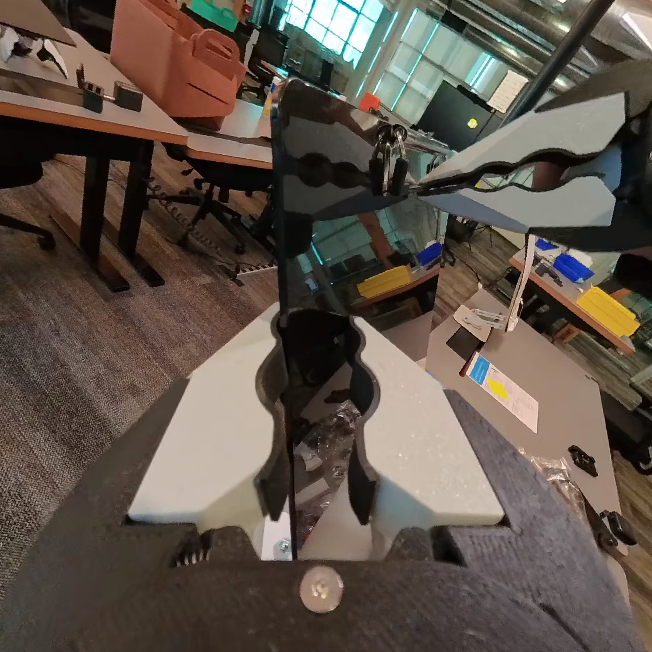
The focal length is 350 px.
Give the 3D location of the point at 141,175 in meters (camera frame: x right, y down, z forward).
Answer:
(-0.822, -0.662, 1.624)

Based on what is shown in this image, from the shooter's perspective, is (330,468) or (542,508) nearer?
(542,508)

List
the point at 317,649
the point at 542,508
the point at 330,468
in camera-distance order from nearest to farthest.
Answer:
the point at 317,649, the point at 542,508, the point at 330,468

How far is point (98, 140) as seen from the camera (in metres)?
1.139

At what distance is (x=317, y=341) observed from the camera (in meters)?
0.134

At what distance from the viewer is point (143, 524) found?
6.0 cm

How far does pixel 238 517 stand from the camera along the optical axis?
64 mm

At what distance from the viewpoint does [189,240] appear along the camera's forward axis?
2.258 meters

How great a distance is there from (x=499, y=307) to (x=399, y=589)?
2048 mm

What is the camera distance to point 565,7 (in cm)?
379.2

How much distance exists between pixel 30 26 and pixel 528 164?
117.2cm

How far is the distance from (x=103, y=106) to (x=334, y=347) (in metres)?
1.385

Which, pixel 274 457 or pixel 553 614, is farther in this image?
pixel 274 457

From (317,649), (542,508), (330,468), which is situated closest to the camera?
(317,649)

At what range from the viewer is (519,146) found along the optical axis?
19.3cm

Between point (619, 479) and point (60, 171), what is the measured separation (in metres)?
4.400

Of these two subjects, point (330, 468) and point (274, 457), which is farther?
point (330, 468)

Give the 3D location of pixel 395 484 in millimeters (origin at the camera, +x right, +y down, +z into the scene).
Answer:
(14, 31, 67)

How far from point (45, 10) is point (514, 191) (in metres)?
1.291

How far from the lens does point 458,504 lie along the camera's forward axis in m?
0.063

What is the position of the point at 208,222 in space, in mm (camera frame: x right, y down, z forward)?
(-832, -721, 2566)

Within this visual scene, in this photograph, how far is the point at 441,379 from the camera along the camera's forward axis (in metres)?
1.063

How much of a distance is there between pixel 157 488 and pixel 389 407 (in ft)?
0.175
